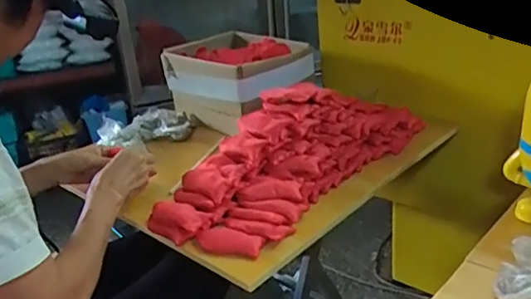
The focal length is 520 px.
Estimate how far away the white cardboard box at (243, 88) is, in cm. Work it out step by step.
Opposite edges: (165, 80), (314, 80)
Physical span ≈ 32.2 cm
Apparent span = 314 - 165 = 149 px
Depth = focal length · physical span / apparent span = 520 · 32.2 / 149 = 112.4 cm
